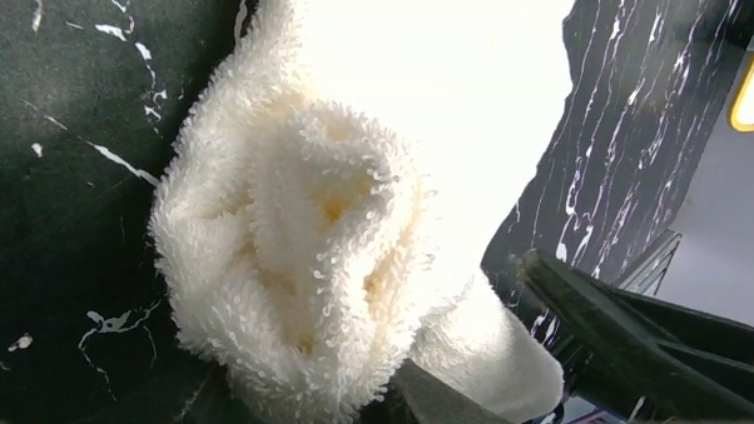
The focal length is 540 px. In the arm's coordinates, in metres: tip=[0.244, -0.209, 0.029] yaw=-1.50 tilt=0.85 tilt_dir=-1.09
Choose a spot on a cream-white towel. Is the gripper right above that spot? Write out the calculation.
Cream-white towel: pixel (302, 244)
Spot straight below the gripper: (266, 306)
Gap right in the image ≈ -0.018 m, ignoring height (the point only appears right of the landing spot because of the viewpoint)
Gap up in the image ≈ 0.043 m
Image right, in the arm's axes = (cos(yaw), sin(yaw)) = (cos(-1.50), sin(-1.50)) = (0.071, -0.997)
Image up, in the arm's axes = (-sin(yaw), cos(yaw)) = (0.997, 0.071)
Move = gap right × image right + gap up × image up = -0.018 × (0.071, -0.997) + 0.043 × (0.997, 0.071) = (0.042, 0.021) m
New position = tip + move = (0.244, -0.209) + (0.042, 0.021) = (0.286, -0.188) m
Length of the move = √(0.042² + 0.021²) = 0.047 m
Lined up (within 0.02 m)? 0.047 ≥ 0.02, so no
